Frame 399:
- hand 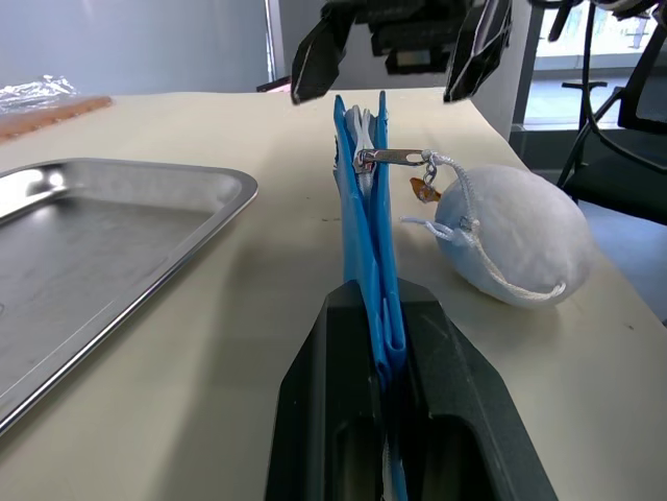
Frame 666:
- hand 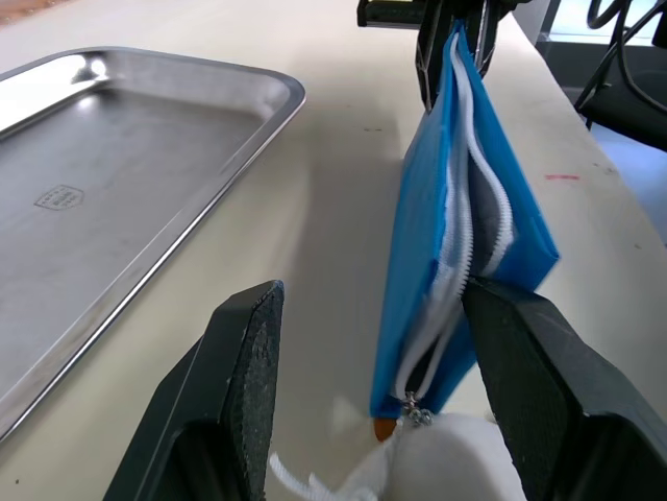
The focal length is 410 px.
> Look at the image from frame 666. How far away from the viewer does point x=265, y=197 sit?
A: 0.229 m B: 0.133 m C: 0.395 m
A
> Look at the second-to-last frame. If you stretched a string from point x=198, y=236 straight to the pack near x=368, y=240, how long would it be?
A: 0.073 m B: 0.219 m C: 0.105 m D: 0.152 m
D
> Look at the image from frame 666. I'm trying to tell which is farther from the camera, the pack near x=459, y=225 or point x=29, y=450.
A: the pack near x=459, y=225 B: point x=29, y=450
B
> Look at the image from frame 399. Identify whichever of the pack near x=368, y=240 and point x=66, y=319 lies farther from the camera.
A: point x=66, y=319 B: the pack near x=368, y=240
A
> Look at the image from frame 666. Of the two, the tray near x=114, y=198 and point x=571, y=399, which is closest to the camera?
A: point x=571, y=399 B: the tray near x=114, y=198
A
